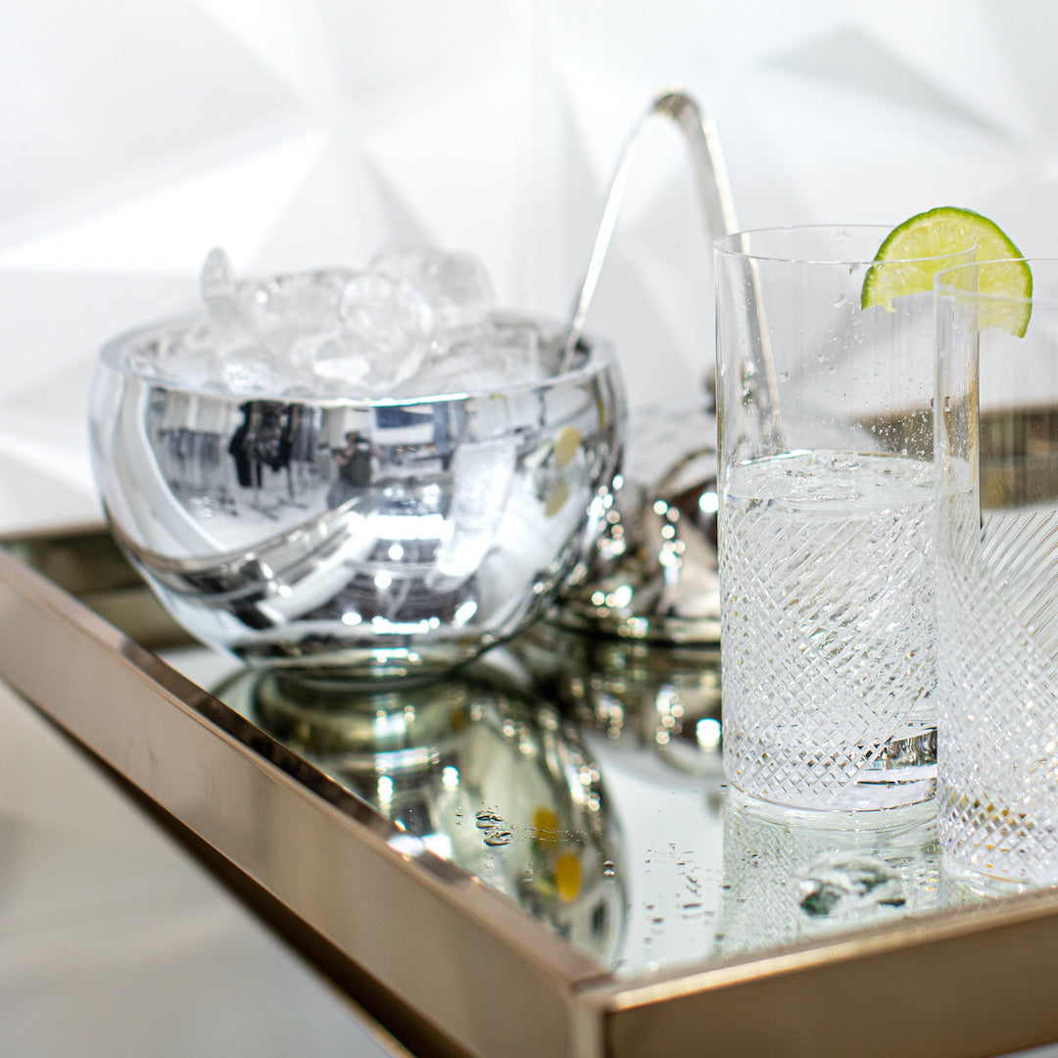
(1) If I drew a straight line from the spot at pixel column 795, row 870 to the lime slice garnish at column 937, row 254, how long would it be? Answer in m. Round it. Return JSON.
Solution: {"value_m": 0.17}
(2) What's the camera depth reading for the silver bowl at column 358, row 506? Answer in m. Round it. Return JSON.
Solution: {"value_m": 0.69}
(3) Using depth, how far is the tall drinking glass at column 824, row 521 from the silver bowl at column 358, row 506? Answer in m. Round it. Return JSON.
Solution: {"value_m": 0.15}
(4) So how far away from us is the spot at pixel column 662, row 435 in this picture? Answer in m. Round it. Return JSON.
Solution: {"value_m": 0.83}
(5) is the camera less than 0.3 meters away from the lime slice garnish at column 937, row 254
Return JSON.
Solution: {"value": false}
